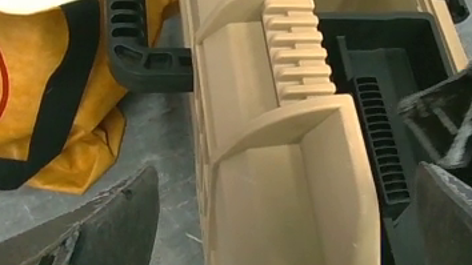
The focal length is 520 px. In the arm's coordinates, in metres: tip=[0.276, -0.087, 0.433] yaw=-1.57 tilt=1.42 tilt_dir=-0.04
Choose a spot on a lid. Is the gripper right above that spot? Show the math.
Lid: at (290, 212)
Where the gripper would land: (264, 216)
Offset right in the picture ~ 0.008 m
Offset up in the picture ~ 0.002 m
Picture right, in the arm's axes = (cos(yaw), sin(yaw)) = (cos(-1.57), sin(-1.57)) = (0.001, -1.000)
Picture up, in the arm's axes = (-sin(yaw), cos(yaw)) = (1.000, 0.001)
Move = offset right * picture right + offset up * picture up = 0.008 * (0.001, -1.000) + 0.002 * (1.000, 0.001) = (0.002, -0.008) m
New position = tip + move = (0.276, -0.087) + (0.002, -0.008) = (0.278, -0.095) m
Distance to move = sqrt(0.002**2 + (-0.008)**2) = 0.008 m
Lined up (within 0.02 m)? 0.008 < 0.02, so yes
